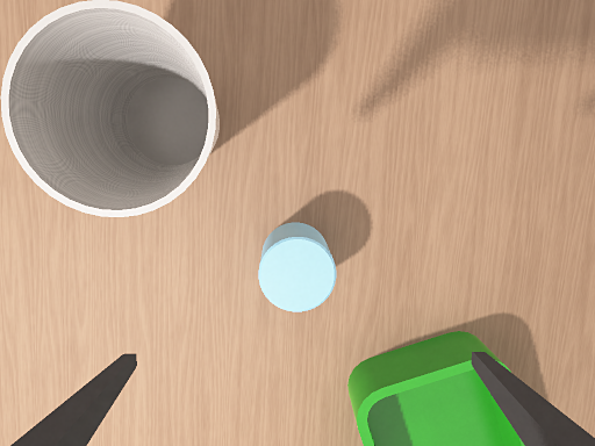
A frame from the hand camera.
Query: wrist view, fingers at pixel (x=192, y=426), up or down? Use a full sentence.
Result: To be aimed dead at pixel (x=192, y=426), I should move in my camera view down.
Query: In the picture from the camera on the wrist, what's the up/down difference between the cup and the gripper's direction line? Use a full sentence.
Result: The vertical component of the cup's offset from the gripper axis, in the wrist image, is 83 millimeters up.
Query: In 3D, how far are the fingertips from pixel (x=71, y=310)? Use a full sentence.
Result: The straight-line distance between the gripper tips and pixel (x=71, y=310) is 228 millimeters.
